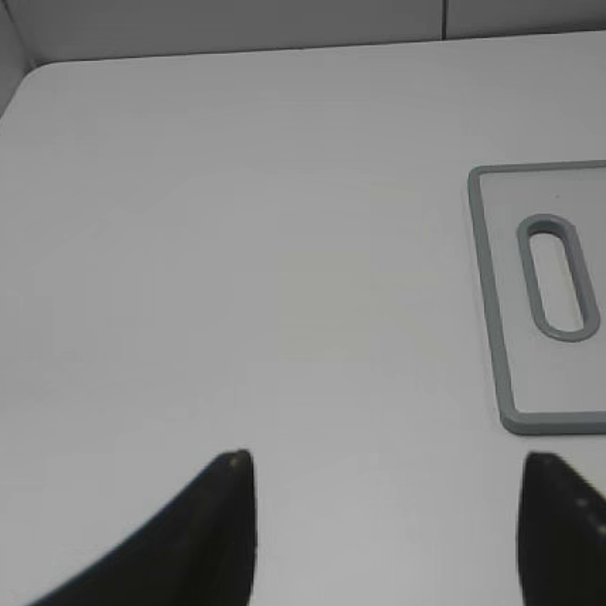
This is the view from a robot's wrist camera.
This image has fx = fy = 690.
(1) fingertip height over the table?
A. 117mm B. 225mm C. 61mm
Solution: B
